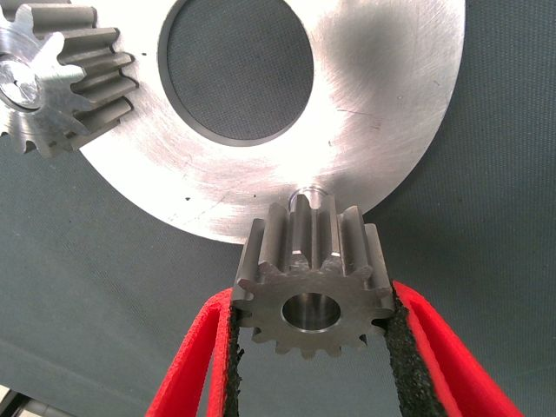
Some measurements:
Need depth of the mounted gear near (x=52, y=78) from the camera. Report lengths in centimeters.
8.9 centimeters, roughly.
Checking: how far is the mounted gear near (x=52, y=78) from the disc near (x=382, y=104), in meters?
Straight line: 0.097 meters.
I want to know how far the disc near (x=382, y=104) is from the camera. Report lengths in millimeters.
That's 110 millimeters.
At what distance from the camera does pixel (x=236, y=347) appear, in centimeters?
Approximately 7.5 centimeters.
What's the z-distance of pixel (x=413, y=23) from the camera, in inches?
It's 3.8 inches away.
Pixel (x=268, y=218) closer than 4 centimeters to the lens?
No.
